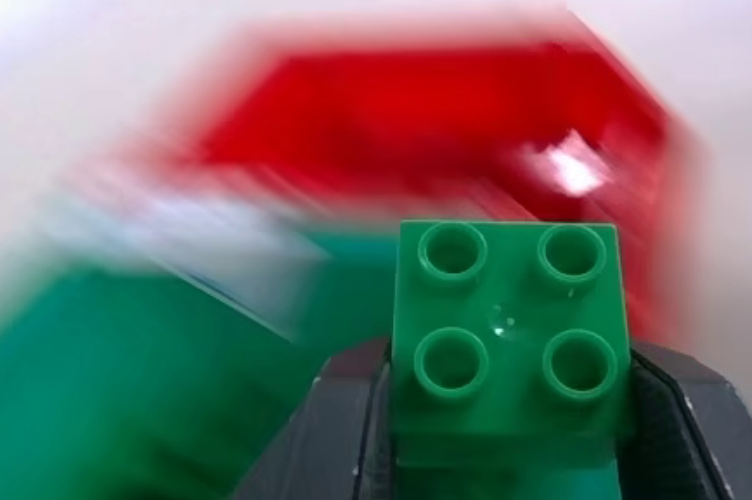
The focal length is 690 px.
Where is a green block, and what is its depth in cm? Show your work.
Pixel: (508, 341)
Edge pixels: (510, 222), (510, 466)
Span in the image = 466 - 222 = 244 px
True span ≈ 3.4 cm
Depth = focal length · true span / span in the image = 690 · 3.4 / 244 = 9.6 cm
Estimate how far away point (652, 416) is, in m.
0.079
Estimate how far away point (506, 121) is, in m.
0.289
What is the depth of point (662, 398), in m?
0.076
